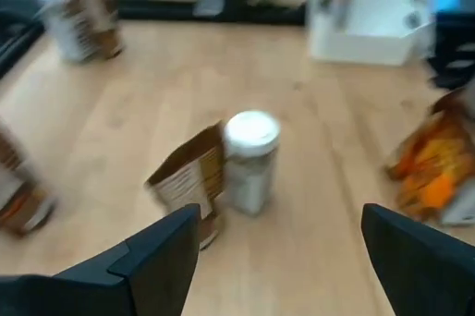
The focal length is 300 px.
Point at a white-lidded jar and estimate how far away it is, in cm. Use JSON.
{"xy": [252, 128], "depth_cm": 25.6}
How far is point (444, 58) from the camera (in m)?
0.688
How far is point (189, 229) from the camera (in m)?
0.091
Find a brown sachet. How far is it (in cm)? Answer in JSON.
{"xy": [187, 181], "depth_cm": 23.4}
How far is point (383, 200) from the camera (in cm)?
34.8
